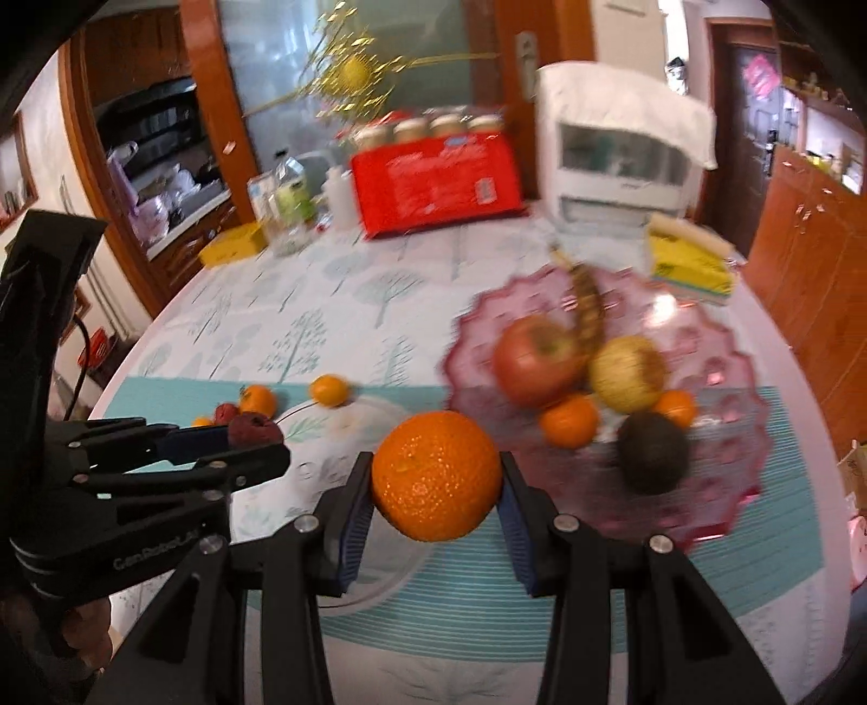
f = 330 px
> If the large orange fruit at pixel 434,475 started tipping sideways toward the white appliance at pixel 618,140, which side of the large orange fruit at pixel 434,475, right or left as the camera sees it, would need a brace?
Right.
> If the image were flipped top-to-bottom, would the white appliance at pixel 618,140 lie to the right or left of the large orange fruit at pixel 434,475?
Right.
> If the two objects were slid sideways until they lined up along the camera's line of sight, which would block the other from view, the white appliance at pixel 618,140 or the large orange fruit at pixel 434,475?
The large orange fruit.
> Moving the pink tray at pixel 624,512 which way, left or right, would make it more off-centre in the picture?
Right.
